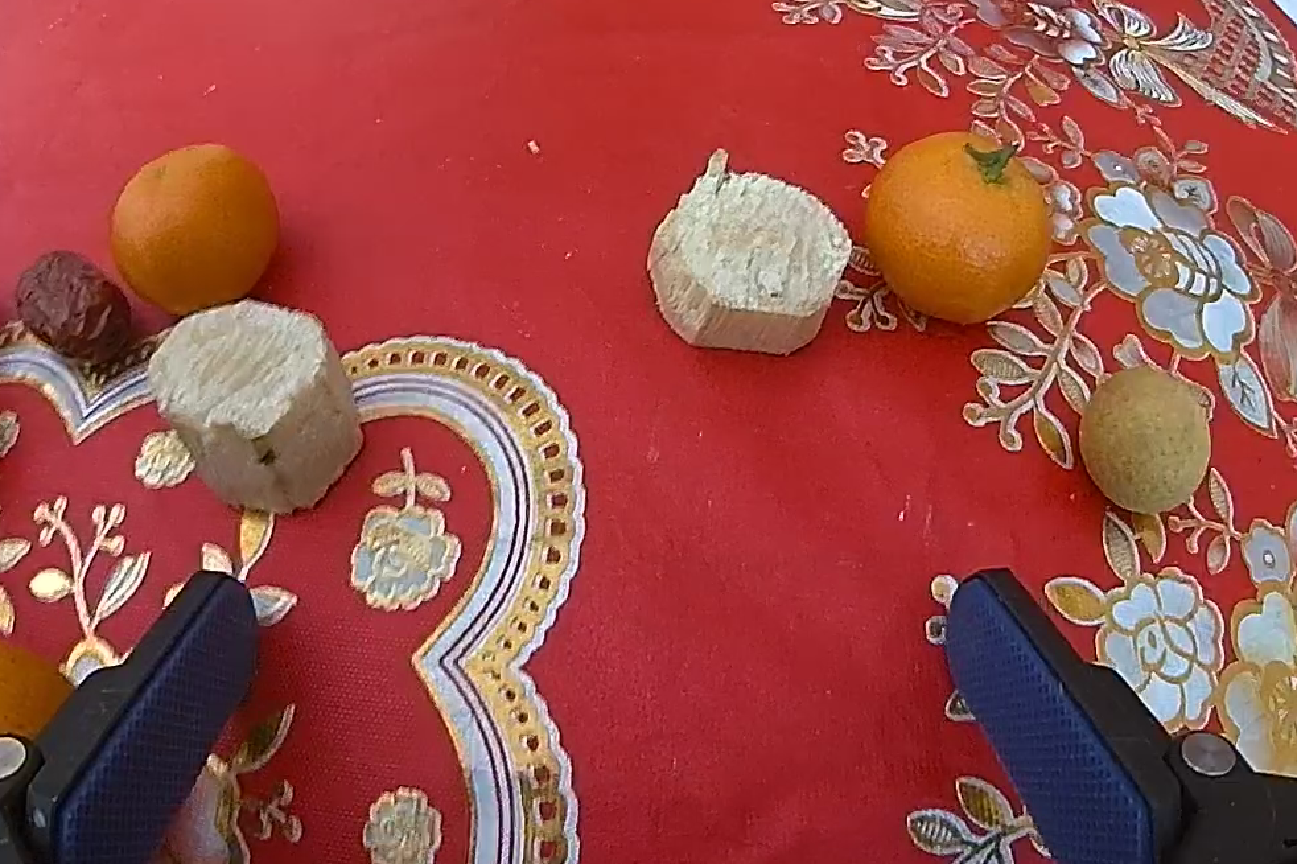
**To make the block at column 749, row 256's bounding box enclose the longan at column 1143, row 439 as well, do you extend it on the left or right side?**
right

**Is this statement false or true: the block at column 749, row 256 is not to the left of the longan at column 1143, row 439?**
false

